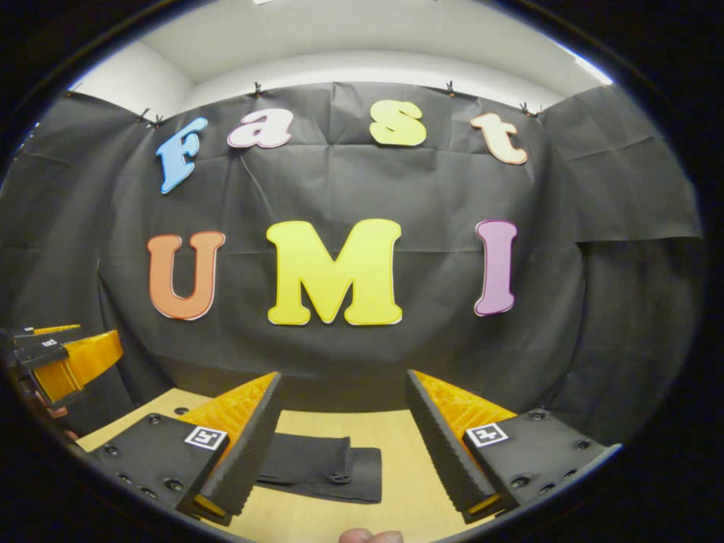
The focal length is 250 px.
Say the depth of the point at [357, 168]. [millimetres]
602
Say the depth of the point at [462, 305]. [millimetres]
583
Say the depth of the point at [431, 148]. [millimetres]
627
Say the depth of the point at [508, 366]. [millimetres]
585
